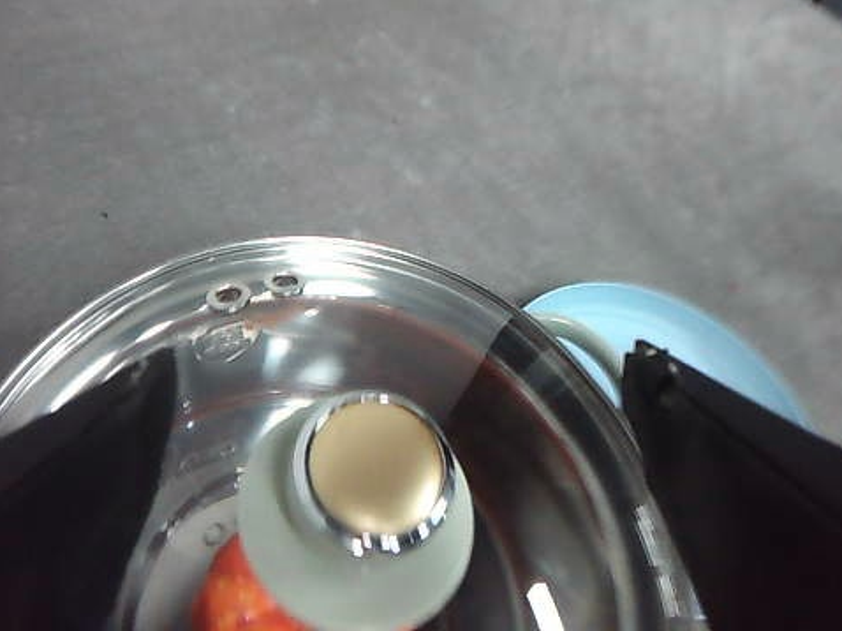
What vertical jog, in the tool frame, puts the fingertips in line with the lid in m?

down: 0.066 m

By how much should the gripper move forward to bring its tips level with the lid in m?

0.081 m

